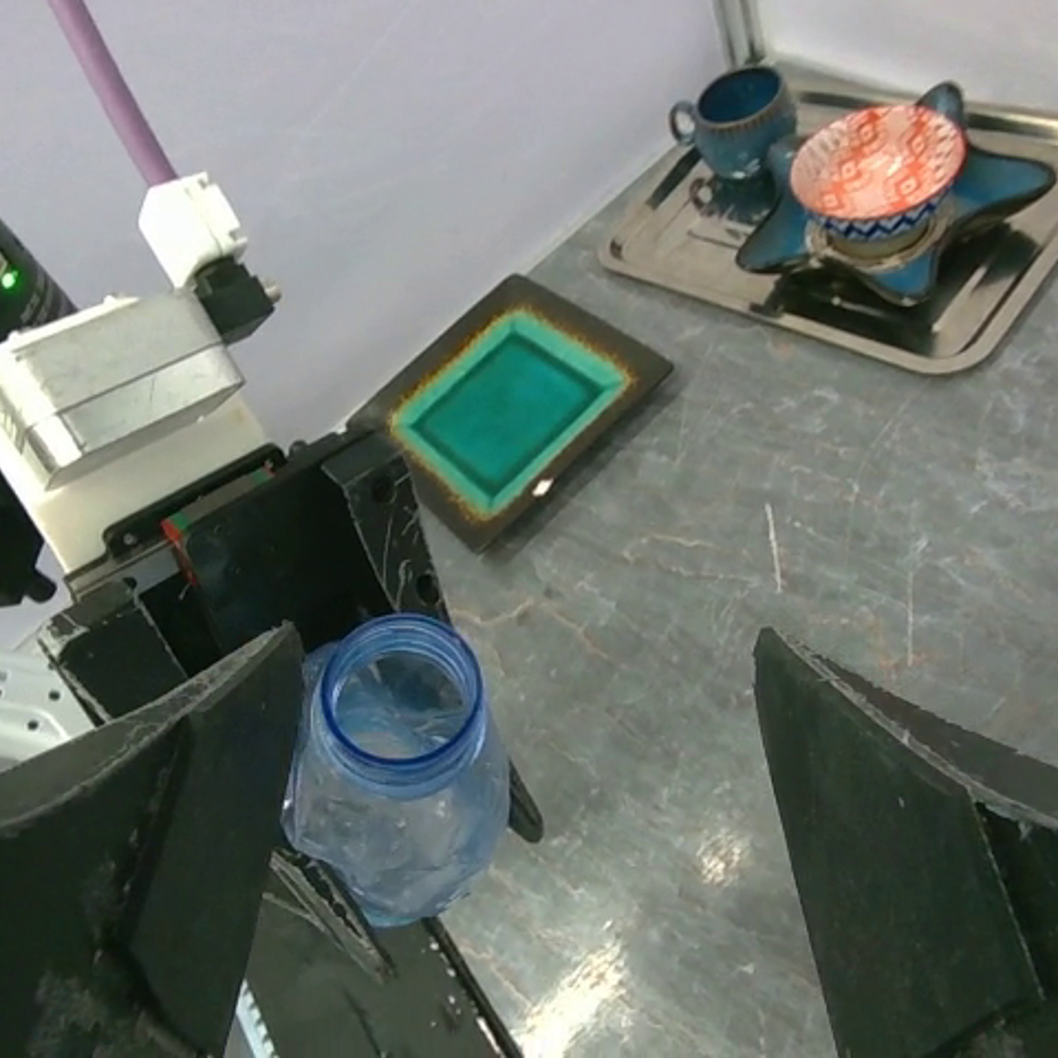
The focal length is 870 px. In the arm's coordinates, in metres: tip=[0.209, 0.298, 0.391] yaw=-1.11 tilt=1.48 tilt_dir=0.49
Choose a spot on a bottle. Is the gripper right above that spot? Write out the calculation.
Bottle: at (400, 776)
Where the gripper would land: (800, 966)
Error right in the image ≈ -0.032 m
Error up in the image ≈ -0.013 m, after correcting for the viewing angle (in raw pixels, the point is above the landing spot)
Image right, in the arm's axes = (cos(yaw), sin(yaw)) = (cos(-1.11), sin(-1.11)) = (0.445, -0.896)
Image up, in the arm's axes = (-sin(yaw), cos(yaw)) = (0.896, 0.445)
Move = error right × image right + error up × image up = -0.032 × (0.445, -0.896) + (-0.013) × (0.896, 0.445) = (-0.026, 0.023) m
Target = tip + move = (0.209, 0.298) + (-0.026, 0.023) = (0.183, 0.321) m
Length of the move = √((-0.026)² + 0.023²) = 0.035 m
Lined up (within 0.02 m)? 0.035 ≥ 0.02, so no
